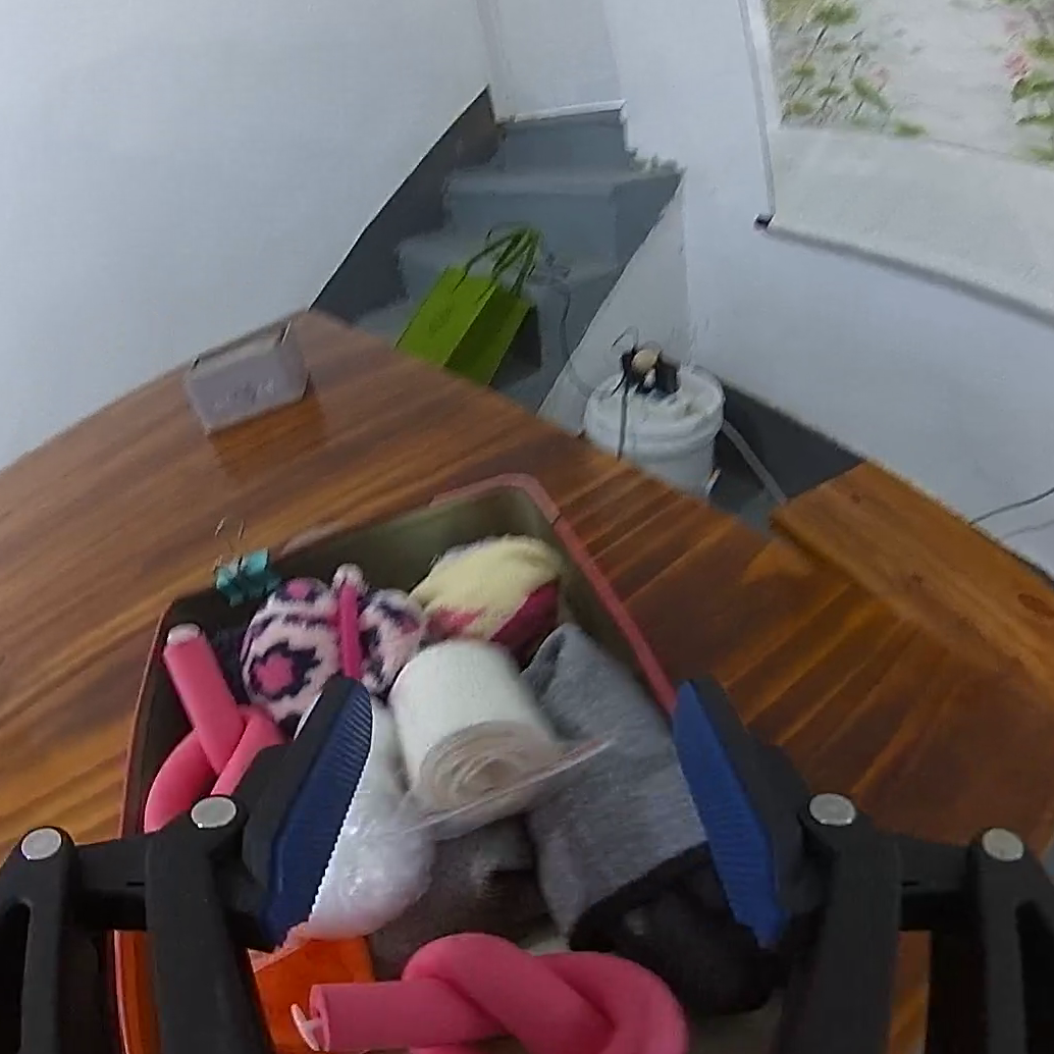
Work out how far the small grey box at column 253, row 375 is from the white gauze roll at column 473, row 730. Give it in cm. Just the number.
49.4

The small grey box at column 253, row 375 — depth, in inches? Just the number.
21.1

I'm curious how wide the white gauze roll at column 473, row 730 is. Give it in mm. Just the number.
37

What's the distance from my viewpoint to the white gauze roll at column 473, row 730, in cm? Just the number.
14.9

